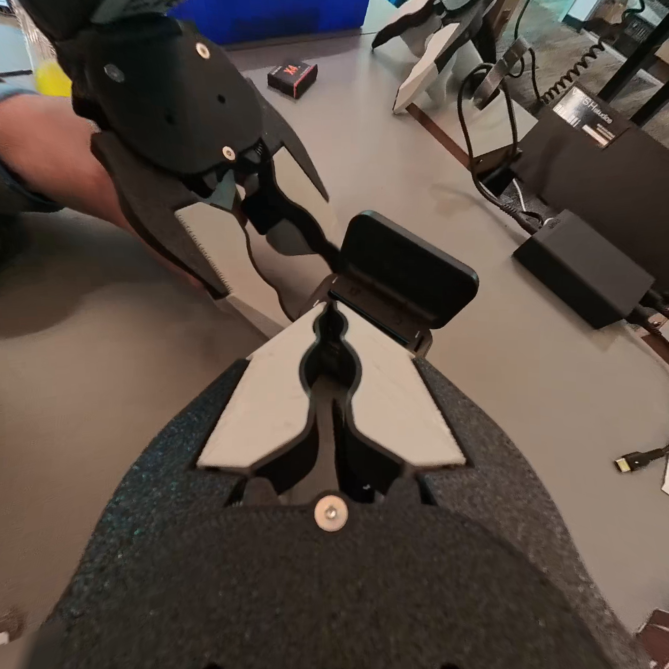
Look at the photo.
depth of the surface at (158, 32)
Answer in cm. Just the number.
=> 11.5
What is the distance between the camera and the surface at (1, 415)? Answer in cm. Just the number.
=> 16.1
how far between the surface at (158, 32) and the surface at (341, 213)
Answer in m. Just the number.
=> 0.170
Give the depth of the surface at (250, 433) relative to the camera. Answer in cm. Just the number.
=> 7.1
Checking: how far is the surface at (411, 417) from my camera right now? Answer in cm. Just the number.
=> 7.5
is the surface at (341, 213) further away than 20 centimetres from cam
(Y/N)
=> Y
